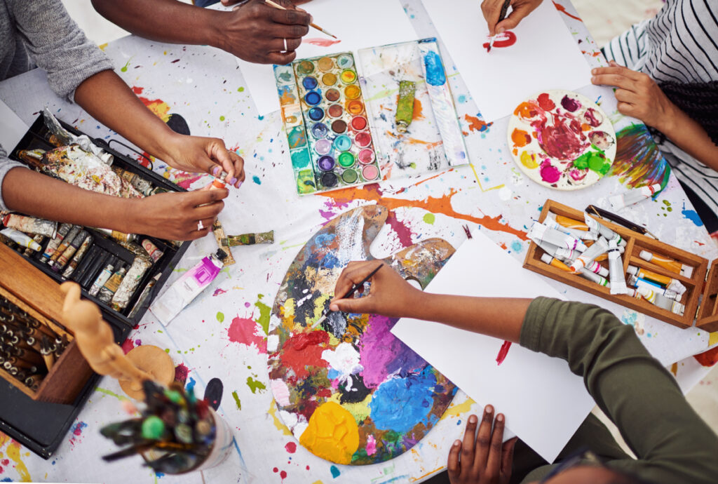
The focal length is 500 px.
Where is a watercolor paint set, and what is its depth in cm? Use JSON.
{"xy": [369, 116], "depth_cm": 75.5}
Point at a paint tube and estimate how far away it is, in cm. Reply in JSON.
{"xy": [187, 287], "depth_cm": 69.5}
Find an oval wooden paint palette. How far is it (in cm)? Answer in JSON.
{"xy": [351, 352], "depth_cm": 67.5}
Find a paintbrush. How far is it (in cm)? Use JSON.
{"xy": [347, 295], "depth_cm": 65.9}
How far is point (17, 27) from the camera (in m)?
0.703
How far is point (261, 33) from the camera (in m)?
0.728
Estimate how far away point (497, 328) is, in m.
0.646
